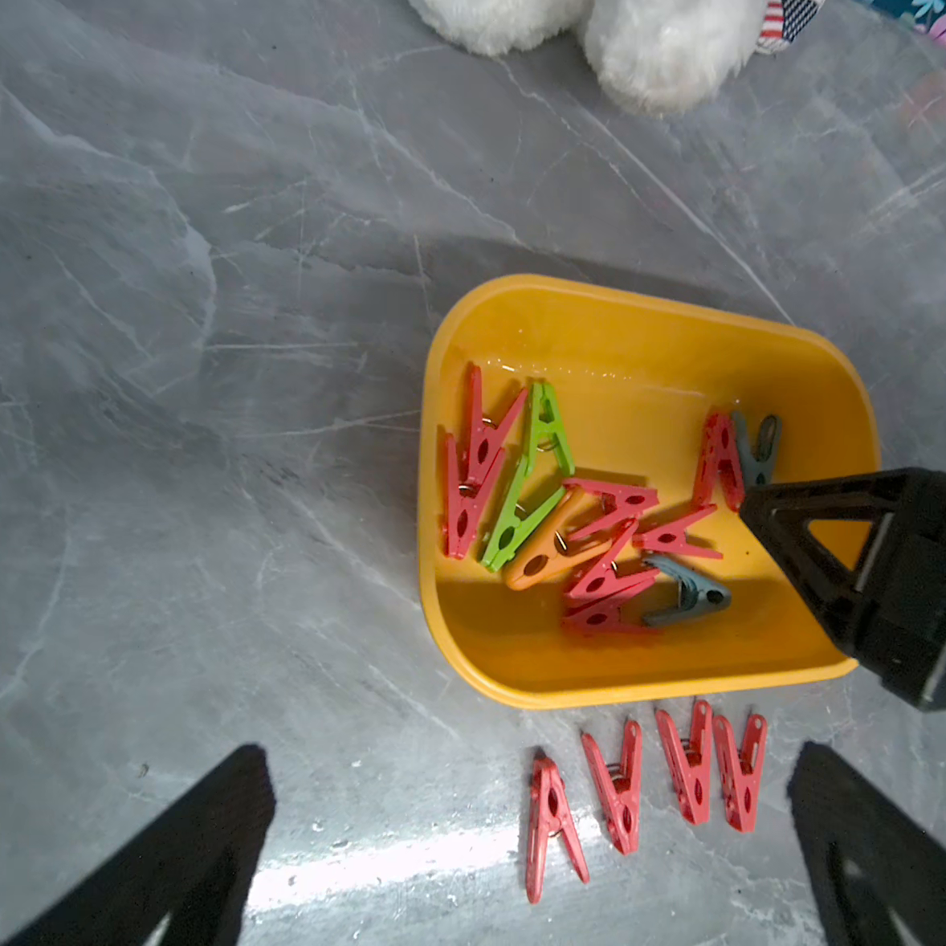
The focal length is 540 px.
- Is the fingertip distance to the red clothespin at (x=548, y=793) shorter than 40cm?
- yes
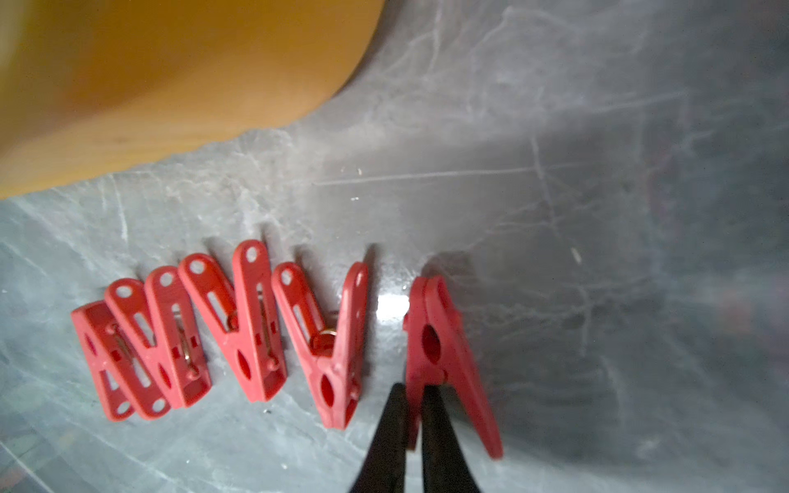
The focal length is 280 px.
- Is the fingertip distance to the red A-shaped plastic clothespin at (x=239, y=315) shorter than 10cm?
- yes
